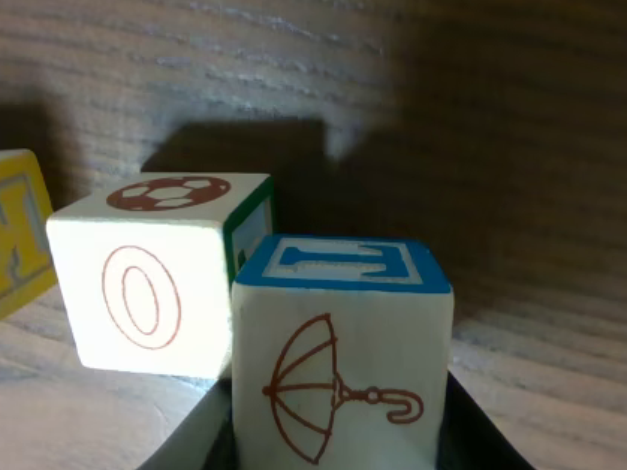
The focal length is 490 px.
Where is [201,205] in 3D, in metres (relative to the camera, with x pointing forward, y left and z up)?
(0.085, 0.019, 0.005)

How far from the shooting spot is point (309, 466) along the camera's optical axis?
73 mm

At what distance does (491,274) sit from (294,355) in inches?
1.93

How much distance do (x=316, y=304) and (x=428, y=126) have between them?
4.2 centimetres

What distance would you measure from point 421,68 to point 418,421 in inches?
2.34

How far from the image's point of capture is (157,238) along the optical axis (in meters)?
0.079

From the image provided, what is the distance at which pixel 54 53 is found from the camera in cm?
9.7

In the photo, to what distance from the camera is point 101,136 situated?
0.336 ft

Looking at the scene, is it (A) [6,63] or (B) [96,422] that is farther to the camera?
(B) [96,422]

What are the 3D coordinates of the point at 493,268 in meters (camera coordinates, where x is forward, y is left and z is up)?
(0.098, -0.037, -0.007)

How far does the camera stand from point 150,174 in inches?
4.02

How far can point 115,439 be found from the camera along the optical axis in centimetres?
13.7

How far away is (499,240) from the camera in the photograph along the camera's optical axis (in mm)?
95

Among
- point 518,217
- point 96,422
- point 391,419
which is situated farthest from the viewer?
point 96,422

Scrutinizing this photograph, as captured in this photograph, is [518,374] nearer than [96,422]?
Yes

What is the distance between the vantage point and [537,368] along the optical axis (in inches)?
4.11

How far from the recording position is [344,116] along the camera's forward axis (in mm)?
91

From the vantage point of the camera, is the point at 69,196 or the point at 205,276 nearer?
the point at 205,276

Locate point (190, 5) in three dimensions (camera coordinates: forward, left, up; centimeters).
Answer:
(8.9, 2.2, 4.2)

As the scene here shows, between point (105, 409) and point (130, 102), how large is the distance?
8.4 centimetres

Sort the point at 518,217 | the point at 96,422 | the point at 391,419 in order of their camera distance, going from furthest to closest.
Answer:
the point at 96,422 → the point at 518,217 → the point at 391,419

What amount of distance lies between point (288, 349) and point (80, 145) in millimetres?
67

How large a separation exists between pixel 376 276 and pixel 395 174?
0.090 feet
